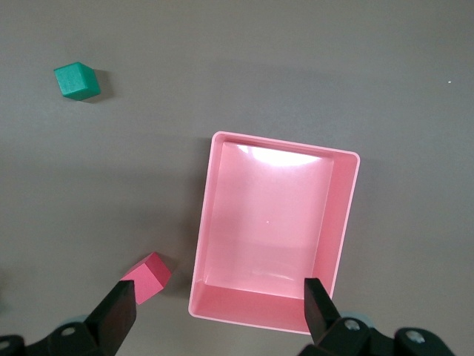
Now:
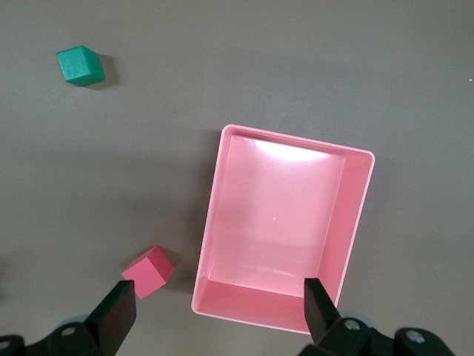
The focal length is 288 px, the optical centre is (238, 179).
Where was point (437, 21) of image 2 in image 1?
[414, 28]
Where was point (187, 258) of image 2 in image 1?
[184, 263]
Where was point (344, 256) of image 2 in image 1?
[336, 256]
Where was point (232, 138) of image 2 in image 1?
[223, 145]
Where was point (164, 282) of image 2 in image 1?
[162, 287]
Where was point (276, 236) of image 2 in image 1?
[270, 239]
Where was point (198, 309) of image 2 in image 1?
[195, 312]
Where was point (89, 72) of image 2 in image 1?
[85, 86]
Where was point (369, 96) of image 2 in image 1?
[354, 101]
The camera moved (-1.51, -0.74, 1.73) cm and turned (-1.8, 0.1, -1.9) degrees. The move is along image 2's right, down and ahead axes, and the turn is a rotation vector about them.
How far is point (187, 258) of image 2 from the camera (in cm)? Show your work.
Same point in image 1: (184, 263)
Lens distortion: small
Corrected for the turn = (184, 263) rotated by (1.8, -0.1, 1.9) degrees = (181, 251)
Shift in y = 251 − 258 = -7 px, too small to triangulate
Depth by eye ≈ 57.2 cm
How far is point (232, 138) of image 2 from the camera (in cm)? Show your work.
Same point in image 1: (223, 145)
Lens distortion: small
Corrected for the turn = (223, 145) rotated by (1.8, -0.1, 1.9) degrees = (224, 135)
Shift in x = 224 − 232 = -8 px, too small to triangulate
Depth by eye ≈ 53.3 cm
